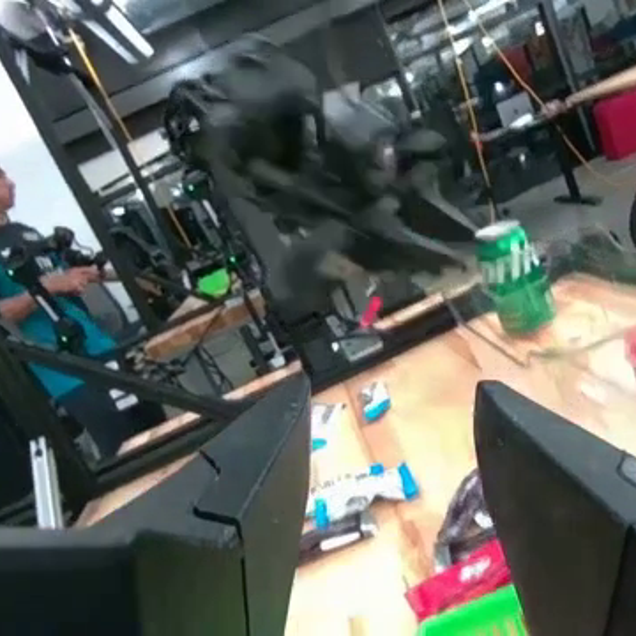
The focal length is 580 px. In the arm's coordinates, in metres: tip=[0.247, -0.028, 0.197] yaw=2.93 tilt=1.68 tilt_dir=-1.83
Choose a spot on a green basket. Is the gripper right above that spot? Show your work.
Green basket: at (499, 603)
Going straight down, the gripper lands: below the picture
Error right in the picture ≈ -0.008 m
Error up in the picture ≈ 0.119 m
Picture right, in the arm's axes = (cos(yaw), sin(yaw)) = (cos(2.93), sin(2.93)) = (-0.978, 0.210)
Picture up, in the arm's axes = (-sin(yaw), cos(yaw)) = (-0.210, -0.978)
Move = error right * picture right + error up * picture up = -0.008 * (-0.978, 0.210) + 0.119 * (-0.210, -0.978) = (-0.017, -0.118) m
New position = tip + move = (0.247, -0.028) + (-0.017, -0.118) = (0.230, -0.146) m
Distance to move = sqrt((-0.017)^2 + (-0.118)^2) = 0.119 m
Lined up (within 0.02 m)? 0.119 >= 0.02, so no
